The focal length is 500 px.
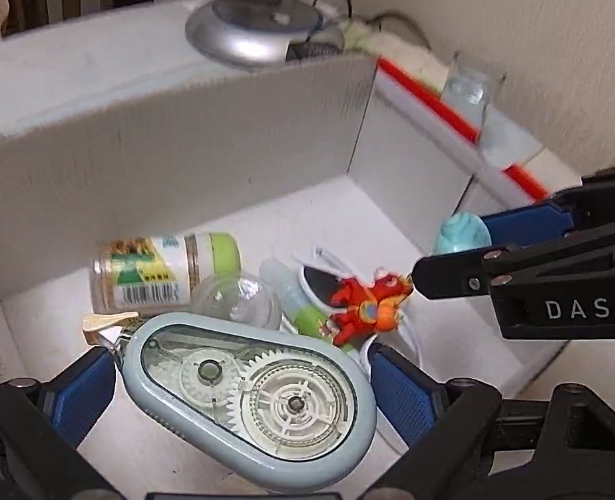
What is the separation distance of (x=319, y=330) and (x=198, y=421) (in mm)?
158

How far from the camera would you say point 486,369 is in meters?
0.306

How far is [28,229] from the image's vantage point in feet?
0.804

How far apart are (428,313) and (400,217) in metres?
0.080

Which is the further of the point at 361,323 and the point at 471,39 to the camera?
the point at 471,39

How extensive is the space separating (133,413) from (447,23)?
0.604 metres

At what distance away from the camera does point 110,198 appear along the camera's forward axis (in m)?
0.271

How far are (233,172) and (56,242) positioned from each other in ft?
0.400

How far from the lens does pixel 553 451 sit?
7.1cm

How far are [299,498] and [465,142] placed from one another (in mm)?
269

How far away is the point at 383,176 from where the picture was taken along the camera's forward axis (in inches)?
14.56

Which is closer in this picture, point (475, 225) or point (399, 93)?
point (475, 225)

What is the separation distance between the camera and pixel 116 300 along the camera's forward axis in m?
0.250

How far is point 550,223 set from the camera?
20.6cm

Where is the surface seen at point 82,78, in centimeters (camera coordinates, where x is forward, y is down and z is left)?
(43.7, -17.1, 22.0)

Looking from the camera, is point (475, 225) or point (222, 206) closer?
point (475, 225)

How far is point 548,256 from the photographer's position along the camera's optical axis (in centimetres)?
14.5

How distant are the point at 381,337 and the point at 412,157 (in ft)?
0.426

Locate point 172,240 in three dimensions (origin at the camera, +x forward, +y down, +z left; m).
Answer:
(0.268, -0.005, 0.074)

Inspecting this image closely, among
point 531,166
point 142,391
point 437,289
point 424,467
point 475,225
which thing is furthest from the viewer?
point 531,166

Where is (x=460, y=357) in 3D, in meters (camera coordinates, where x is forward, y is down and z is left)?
(0.310, 0.070, -0.101)

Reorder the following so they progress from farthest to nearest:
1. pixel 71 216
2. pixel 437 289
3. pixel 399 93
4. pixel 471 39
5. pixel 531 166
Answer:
1. pixel 471 39
2. pixel 531 166
3. pixel 399 93
4. pixel 71 216
5. pixel 437 289

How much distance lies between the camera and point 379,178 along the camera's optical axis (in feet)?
1.228
